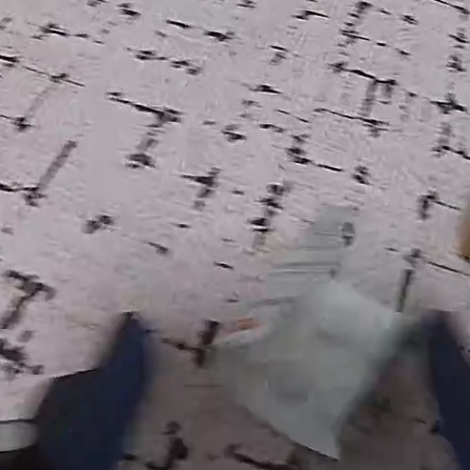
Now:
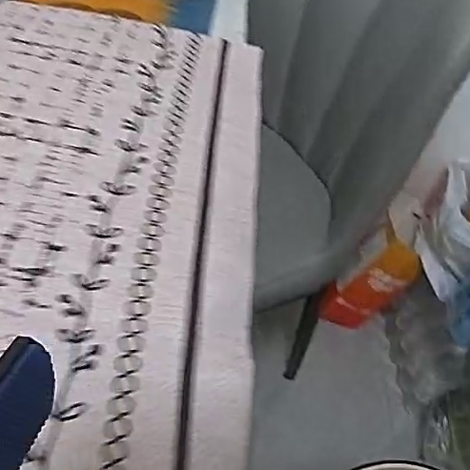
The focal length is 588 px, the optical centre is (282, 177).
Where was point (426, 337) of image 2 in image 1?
out of view
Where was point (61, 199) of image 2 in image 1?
out of view
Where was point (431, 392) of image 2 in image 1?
out of view
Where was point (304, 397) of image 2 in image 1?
out of view
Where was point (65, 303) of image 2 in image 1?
out of view
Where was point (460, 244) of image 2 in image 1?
out of view
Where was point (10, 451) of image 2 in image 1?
on the gripper
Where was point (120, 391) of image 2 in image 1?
out of view
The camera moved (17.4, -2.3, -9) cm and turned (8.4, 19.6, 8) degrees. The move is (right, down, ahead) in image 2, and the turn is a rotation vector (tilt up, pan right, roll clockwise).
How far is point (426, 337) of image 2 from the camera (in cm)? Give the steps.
In image 1: out of view, so can't triangulate
Depth by eye ≈ 111.5 cm
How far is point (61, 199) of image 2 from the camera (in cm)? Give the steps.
In image 1: out of view, so can't triangulate
Depth by eye ≈ 33.3 cm
